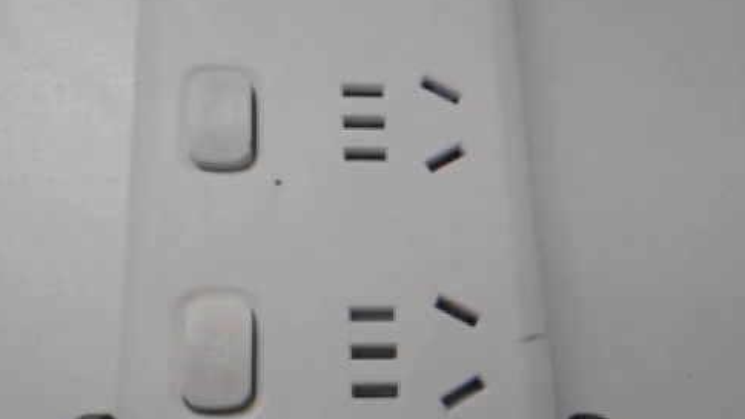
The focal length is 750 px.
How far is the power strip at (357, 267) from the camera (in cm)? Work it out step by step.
True size ≈ 7.1 cm
Edge pixels: (126, 267), (538, 267)
Size in pixels = 538 − 126 = 412 px
Depth = focal length × true size ÷ size in pixels = 750 × 7.1 ÷ 412 = 12.9 cm
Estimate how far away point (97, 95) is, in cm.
16.8
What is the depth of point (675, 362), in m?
0.161
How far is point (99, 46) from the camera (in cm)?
17.1
